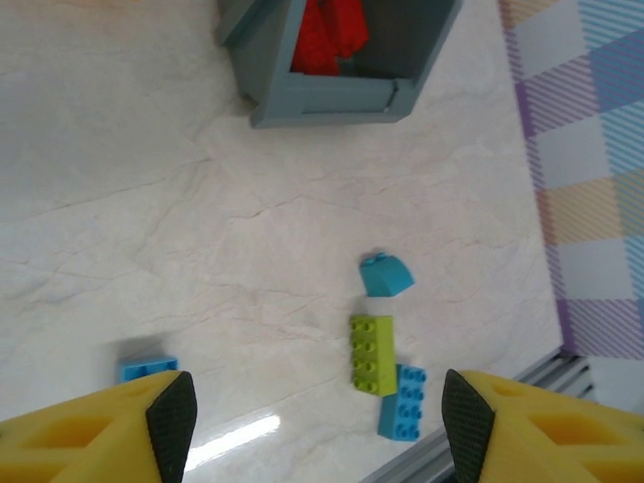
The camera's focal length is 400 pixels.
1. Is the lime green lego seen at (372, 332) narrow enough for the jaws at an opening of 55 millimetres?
Yes.
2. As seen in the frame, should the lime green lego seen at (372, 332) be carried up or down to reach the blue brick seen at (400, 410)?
down
